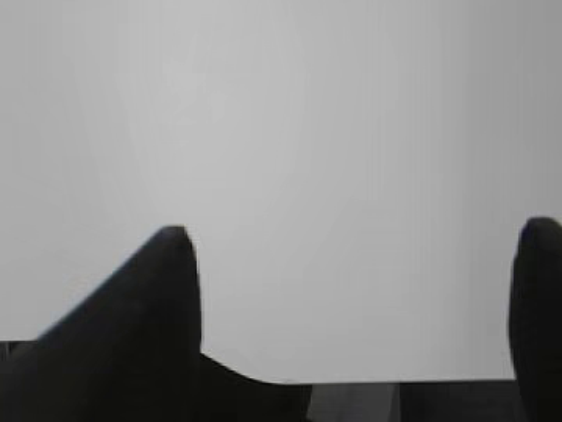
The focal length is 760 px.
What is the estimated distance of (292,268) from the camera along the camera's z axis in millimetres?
345

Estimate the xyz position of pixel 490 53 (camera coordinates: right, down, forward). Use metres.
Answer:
(0.087, -0.065, 0.307)

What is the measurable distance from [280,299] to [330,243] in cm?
3.5

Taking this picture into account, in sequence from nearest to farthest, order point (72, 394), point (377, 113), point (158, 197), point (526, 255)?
point (72, 394) < point (526, 255) < point (377, 113) < point (158, 197)

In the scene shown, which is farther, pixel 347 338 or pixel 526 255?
pixel 347 338

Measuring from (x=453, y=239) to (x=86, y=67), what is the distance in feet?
0.57

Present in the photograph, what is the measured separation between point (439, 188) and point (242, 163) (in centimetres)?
8.6

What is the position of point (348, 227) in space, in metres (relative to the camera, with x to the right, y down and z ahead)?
(0.030, 0.007, 0.336)

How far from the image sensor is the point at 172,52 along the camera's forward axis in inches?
12.87

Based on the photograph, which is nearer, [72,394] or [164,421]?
[72,394]

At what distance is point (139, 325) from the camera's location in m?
0.10

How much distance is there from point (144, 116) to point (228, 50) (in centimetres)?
4.7

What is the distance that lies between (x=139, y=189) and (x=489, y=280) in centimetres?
15.8

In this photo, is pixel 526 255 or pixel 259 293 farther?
pixel 259 293

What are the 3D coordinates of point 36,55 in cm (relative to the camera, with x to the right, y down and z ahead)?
(-10.4, -6.7, 33.6)

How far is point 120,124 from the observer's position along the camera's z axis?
339 mm

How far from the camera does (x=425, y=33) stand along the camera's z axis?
0.31 m

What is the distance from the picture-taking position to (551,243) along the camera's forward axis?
0.348 ft

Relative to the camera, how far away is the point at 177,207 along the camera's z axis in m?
0.34

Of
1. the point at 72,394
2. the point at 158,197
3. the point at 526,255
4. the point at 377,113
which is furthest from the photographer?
the point at 158,197

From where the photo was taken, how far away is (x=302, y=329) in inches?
13.89

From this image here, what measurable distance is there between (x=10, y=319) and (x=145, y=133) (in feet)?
0.36

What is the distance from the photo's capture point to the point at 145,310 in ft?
0.32
